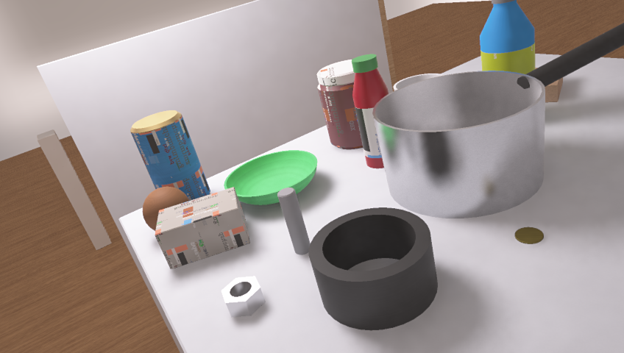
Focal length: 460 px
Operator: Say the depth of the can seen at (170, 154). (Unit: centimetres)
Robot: 57cm
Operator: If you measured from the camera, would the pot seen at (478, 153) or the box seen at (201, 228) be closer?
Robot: the pot
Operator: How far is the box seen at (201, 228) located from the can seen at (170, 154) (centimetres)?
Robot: 14cm
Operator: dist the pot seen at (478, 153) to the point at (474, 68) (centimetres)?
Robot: 50cm
